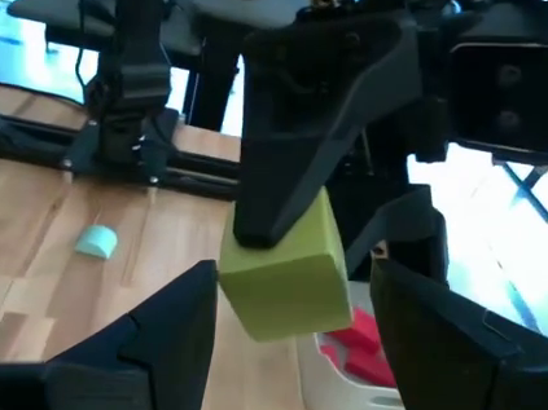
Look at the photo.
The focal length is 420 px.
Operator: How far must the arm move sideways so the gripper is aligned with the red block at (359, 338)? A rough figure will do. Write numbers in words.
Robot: Right: four inches
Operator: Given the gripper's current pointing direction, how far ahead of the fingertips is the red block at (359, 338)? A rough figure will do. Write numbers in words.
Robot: Ten inches
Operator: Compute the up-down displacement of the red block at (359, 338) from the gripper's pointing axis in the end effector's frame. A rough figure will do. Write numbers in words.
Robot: Down: nine inches
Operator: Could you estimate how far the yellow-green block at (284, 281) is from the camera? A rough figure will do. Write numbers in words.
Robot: Four inches
